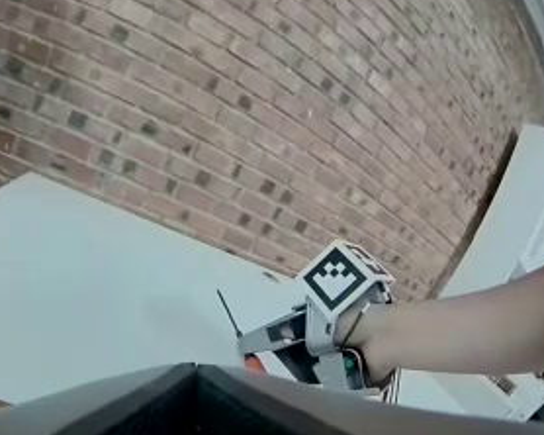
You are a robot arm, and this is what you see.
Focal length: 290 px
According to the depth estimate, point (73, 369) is 9.0 inches from the camera.
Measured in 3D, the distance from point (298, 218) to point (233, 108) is 16.1 inches.
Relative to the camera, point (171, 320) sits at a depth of 16.3 inches.
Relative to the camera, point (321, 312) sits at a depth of 12.4 inches.
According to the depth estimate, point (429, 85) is 41.7 inches from the camera.
